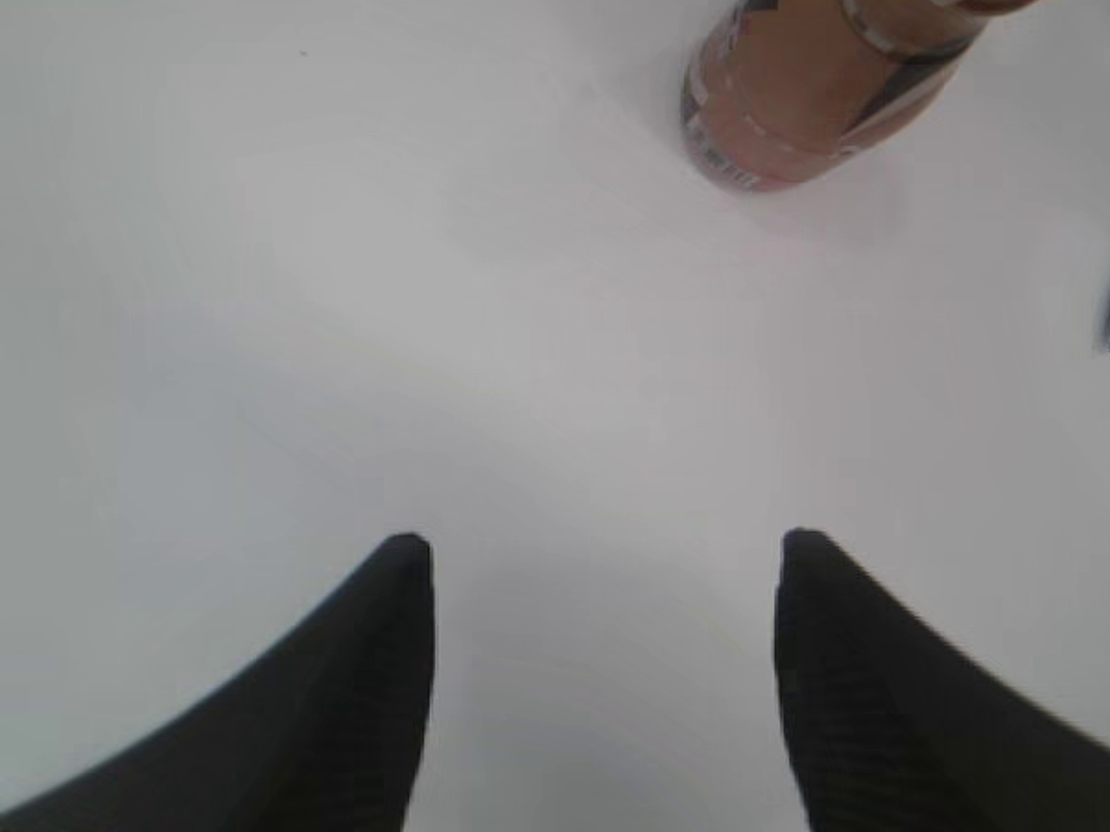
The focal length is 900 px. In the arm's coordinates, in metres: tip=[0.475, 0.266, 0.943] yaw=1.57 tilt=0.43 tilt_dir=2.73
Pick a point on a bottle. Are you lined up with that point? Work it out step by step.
Bottle: at (841, 39)
Spot straight below the gripper: (504, 470)
Offset right in the picture ≈ 0.068 m
Offset up in the picture ≈ 0.106 m
Picture right, in the arm's axes = (cos(yaw), sin(yaw)) = (cos(1.57), sin(1.57)) = (0.001, 1.000)
Picture up, in the arm's axes = (-sin(yaw), cos(yaw)) = (-1.000, 0.001)
Move = offset right × picture right + offset up × picture up = 0.068 × (0.001, 1.000) + 0.106 × (-1.000, 0.001) = (-0.106, 0.068) m
Goal = tip + move = (0.475, 0.266) + (-0.106, 0.068) = (0.369, 0.334) m
Length of the move = √((-0.106)² + 0.068²) = 0.126 m
Lined up (within 0.02 m)? 0.126 ≥ 0.02, so no
